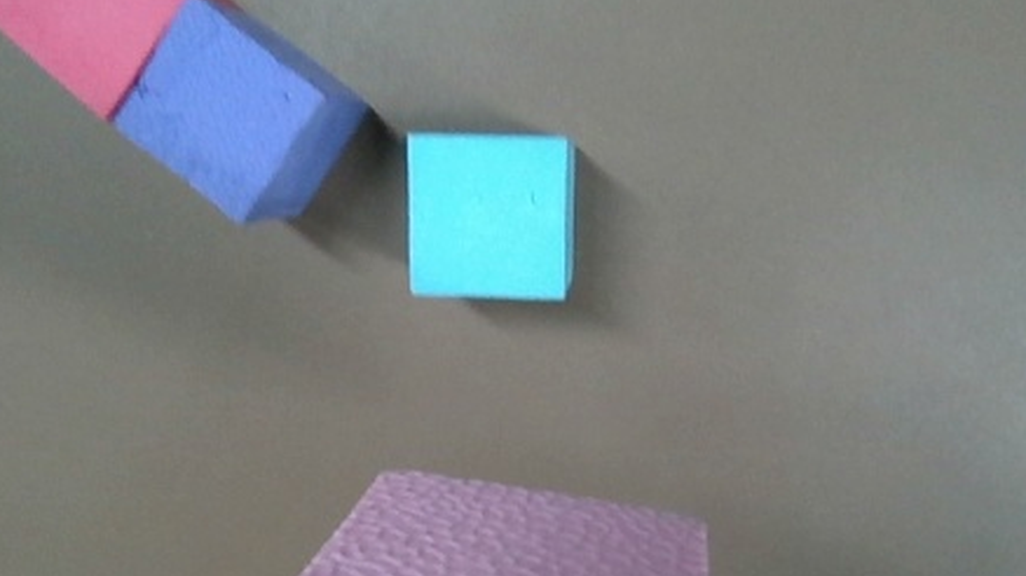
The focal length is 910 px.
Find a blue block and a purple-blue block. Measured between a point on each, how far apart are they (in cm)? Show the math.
Blue block: at (490, 193), depth ~ 33.6 cm
Purple-blue block: at (230, 108), depth ~ 33.5 cm
Offset in the image plane ~ 10.1 cm
Depth offset = 33.6 - 33.5 = 0.1 cm
Straight-line distance = sqrt(offset in the image plane**2 + depth offset**2) = sqrt(10.1**2 + 0.1**2) = 10.1 cm
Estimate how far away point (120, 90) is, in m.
0.34
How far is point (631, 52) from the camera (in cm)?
37.8
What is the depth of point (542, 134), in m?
0.39
